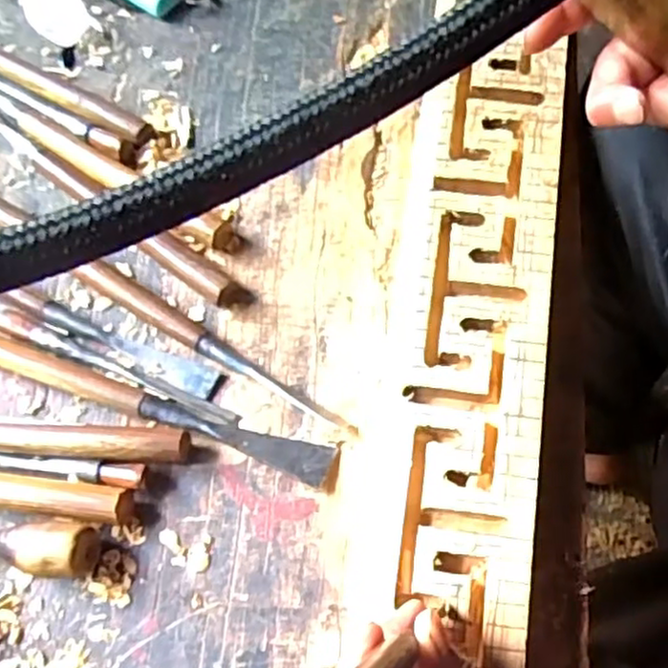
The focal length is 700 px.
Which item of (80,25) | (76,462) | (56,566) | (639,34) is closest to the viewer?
(639,34)

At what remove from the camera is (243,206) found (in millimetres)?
442

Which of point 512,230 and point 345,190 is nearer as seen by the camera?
point 512,230

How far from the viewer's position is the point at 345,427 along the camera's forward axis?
0.374m

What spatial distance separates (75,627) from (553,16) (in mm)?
372

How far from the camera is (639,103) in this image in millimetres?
300

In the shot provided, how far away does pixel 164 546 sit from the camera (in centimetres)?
36.1

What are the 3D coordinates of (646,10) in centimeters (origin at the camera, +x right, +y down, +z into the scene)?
(12.9, -13.1, 29.7)

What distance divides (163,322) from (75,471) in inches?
3.69

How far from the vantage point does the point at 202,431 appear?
0.378m

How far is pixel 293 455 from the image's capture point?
0.366m

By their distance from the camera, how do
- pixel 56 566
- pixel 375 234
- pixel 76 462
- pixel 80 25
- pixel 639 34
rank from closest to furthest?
pixel 639 34
pixel 56 566
pixel 76 462
pixel 375 234
pixel 80 25

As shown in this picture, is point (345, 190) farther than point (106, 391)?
Yes

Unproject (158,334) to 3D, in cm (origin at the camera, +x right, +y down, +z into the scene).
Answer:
(-9.9, 0.3, 41.0)

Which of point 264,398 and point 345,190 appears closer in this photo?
point 264,398

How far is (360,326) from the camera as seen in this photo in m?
0.401

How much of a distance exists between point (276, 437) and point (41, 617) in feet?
0.495

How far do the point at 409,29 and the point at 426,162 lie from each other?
131 mm

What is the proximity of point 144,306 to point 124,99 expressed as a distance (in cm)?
16.3

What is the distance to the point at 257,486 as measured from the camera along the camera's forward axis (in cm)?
36.8

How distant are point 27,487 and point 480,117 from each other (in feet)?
1.050

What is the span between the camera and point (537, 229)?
380 millimetres

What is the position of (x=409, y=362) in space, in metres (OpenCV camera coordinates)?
(0.039, 0.016, 0.356)
